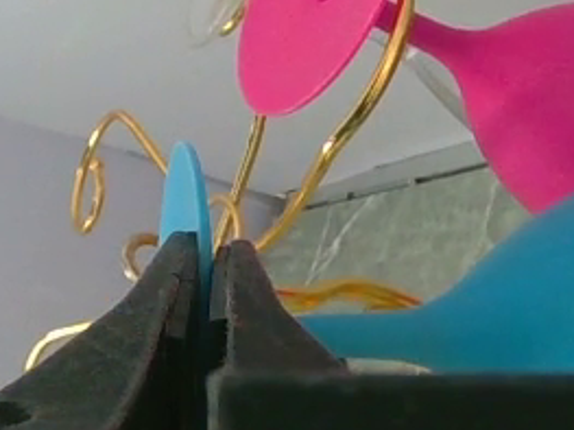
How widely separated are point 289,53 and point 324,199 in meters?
0.652

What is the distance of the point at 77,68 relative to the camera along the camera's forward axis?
70.5 centimetres

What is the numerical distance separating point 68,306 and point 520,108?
68.6cm

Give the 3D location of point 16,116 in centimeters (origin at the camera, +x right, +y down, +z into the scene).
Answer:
(-27.3, -9.9, 84.8)

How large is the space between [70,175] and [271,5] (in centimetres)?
67.1

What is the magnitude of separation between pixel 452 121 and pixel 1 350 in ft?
1.557

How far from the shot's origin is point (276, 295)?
0.114 m

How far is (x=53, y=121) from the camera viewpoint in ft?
2.780

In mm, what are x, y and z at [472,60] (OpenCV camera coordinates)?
(53, -45, 247)

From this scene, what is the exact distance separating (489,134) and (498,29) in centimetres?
3.1

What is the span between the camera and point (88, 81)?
0.730 meters

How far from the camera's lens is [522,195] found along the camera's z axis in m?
0.267

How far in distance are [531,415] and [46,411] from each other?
0.063ft

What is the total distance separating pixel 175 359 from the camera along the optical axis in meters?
0.091

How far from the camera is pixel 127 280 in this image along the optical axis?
0.894m

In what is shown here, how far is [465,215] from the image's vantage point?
68.0 cm

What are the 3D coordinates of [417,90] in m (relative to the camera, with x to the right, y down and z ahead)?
(0.095, -0.092, 0.629)

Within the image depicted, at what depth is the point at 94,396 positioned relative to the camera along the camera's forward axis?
80mm
